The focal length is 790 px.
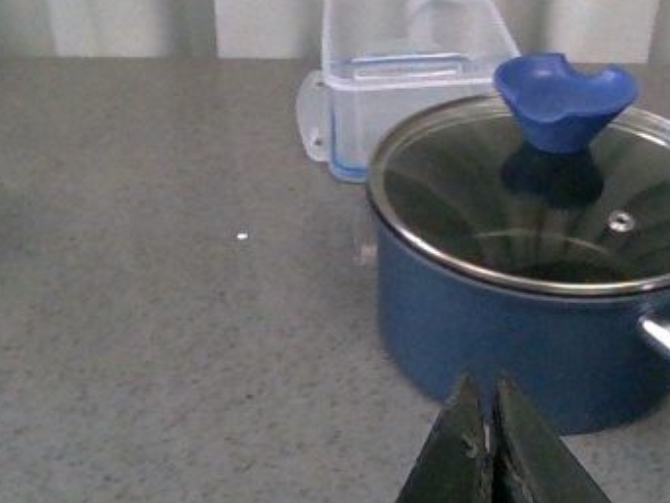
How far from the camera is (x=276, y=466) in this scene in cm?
34.2

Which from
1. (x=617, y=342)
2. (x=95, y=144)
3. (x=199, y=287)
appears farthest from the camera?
(x=95, y=144)

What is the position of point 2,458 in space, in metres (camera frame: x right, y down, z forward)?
(-0.143, 0.089, 0.354)

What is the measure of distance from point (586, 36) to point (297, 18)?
26.2cm

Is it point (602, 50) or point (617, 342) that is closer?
point (617, 342)

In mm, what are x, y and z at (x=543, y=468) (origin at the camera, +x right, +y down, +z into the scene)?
(21, 22, 79)

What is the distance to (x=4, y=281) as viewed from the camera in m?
0.46

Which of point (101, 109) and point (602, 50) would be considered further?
point (602, 50)

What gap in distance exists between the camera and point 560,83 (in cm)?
34.2

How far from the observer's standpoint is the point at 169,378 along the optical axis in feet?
1.28

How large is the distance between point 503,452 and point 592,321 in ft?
0.76

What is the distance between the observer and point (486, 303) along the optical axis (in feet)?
1.00

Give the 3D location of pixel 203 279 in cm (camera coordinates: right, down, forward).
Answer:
(-7.4, 1.6, 45.2)

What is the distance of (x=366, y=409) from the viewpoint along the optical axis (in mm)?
366

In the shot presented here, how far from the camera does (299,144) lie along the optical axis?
0.59m

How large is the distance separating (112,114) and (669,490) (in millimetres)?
494

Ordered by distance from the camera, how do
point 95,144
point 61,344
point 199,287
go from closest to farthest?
1. point 61,344
2. point 199,287
3. point 95,144

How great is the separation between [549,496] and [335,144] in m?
0.46

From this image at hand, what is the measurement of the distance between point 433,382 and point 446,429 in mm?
276

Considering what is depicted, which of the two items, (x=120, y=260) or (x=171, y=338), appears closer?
(x=171, y=338)

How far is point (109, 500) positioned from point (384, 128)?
0.28 m

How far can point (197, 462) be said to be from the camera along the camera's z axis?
346mm

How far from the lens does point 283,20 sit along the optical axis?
0.70 m
